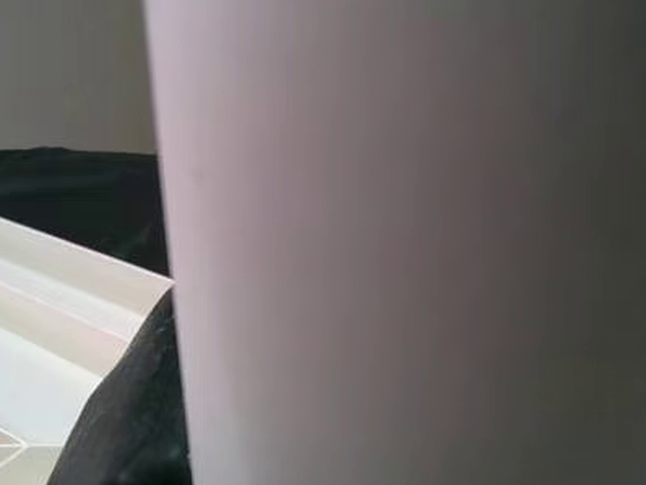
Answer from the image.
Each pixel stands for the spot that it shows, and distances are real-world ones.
The direct distance between the spot at pixel (435, 7) and the spot at pixel (0, 333) works out to 0.337 metres.
distance from the spot at pixel (299, 456) to the spot at pixel (267, 234) is roughly 0.024 metres
The estimated depth of the spot at pixel (465, 463) from the camera is 0.065 metres.
The range from the camera to the spot at pixel (245, 411) is 0.070 metres.
The spot at pixel (435, 7) lies at roughly 0.052 metres from the camera.
